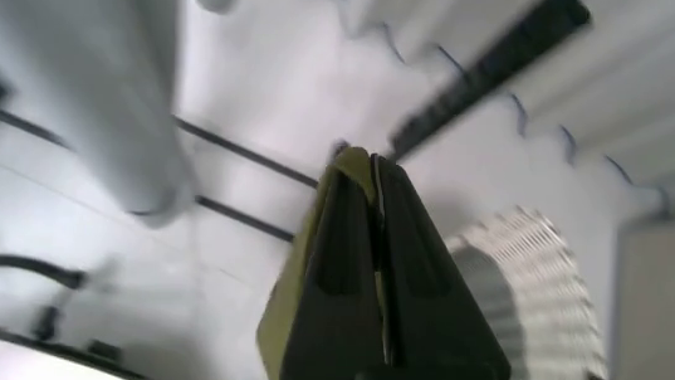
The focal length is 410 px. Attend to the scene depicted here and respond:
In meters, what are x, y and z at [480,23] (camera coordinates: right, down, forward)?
(0.368, -0.429, 1.038)

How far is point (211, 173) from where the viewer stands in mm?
926

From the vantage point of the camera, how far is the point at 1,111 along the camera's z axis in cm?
83.0

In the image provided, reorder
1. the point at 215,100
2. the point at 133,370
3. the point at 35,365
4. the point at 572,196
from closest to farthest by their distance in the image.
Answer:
the point at 35,365 → the point at 133,370 → the point at 215,100 → the point at 572,196

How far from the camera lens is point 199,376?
813mm

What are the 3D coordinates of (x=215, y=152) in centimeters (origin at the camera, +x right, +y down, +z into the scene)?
(-28.3, -8.7, 94.0)

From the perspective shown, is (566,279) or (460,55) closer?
(566,279)

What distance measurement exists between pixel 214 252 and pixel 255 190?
0.166 meters

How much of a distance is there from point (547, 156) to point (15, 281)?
1.380 m

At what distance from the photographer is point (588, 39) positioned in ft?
3.174

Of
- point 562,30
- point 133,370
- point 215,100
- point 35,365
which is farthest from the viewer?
point 215,100

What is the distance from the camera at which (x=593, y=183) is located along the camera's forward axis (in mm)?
1292

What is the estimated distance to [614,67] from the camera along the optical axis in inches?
37.61

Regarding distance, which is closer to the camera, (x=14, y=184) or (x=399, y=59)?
(x=14, y=184)

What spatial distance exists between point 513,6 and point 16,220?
1178mm

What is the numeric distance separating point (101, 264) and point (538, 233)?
2.661ft

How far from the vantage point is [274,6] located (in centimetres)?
109.8

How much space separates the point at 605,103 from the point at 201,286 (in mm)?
1105

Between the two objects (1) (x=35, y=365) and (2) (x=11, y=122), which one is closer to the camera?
(1) (x=35, y=365)

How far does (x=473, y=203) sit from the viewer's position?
112.6 centimetres

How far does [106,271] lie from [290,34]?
2.390ft

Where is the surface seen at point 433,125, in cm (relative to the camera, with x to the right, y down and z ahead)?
(11.0, -7.5, 47.1)

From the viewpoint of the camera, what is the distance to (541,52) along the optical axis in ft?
1.064
